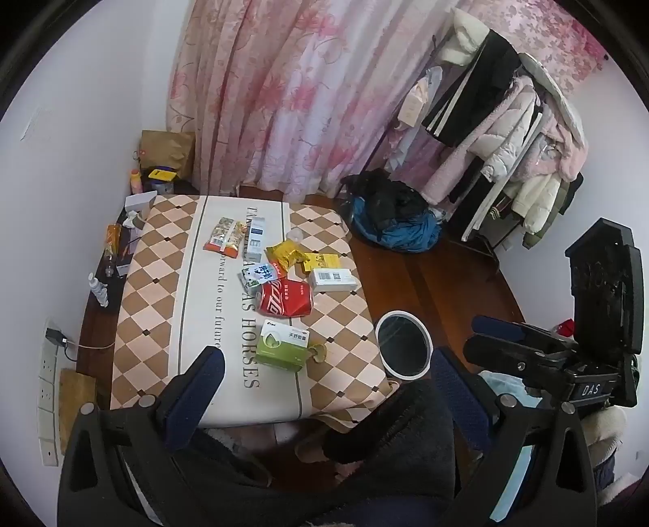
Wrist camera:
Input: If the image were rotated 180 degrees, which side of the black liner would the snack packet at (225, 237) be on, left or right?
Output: right
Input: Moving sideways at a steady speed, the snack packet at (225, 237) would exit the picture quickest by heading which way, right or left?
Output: left
